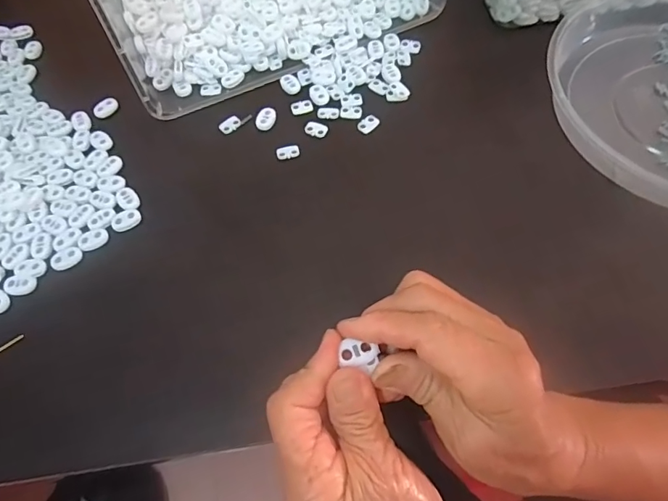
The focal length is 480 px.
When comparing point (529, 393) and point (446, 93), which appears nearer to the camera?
point (529, 393)

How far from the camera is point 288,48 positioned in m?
0.426

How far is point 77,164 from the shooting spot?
1.283 feet

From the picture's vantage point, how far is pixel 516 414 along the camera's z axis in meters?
0.208

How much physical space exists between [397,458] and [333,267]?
5.80 inches

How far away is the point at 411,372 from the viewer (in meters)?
0.232

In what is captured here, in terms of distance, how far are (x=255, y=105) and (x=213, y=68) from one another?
5.3 cm

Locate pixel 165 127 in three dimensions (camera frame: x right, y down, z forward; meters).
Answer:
(-0.148, -0.108, 0.407)

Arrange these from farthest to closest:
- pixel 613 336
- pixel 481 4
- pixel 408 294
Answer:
pixel 481 4 > pixel 613 336 > pixel 408 294

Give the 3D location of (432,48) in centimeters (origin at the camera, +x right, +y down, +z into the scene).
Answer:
(9.2, -19.0, 44.1)

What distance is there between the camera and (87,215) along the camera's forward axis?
36.7 cm

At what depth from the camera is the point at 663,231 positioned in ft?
1.115

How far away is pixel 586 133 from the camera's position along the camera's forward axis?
1.138 ft

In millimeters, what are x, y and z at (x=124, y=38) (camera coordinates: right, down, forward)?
(-186, -189, 409)

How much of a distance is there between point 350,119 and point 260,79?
3.79 inches

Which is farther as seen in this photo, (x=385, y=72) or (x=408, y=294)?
(x=385, y=72)

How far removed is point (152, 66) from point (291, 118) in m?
0.135

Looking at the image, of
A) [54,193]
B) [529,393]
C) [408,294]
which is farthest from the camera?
[54,193]

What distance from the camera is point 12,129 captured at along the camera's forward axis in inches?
16.12

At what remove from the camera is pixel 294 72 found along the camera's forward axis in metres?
0.429

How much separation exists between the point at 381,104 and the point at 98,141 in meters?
0.249

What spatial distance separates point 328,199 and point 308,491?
8.46 inches

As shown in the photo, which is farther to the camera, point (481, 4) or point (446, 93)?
point (481, 4)
